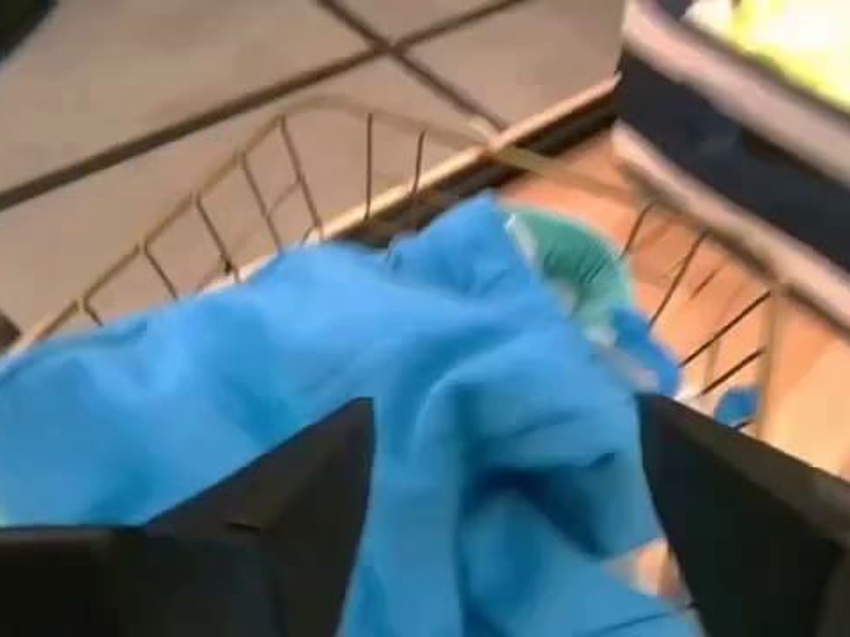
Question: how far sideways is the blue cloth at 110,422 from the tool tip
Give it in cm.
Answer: 10.6 centimetres to the left

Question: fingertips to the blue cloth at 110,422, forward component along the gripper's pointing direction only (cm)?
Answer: ~4.0 centimetres

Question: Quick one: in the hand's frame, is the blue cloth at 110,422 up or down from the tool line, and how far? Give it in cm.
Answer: 2.2 centimetres down

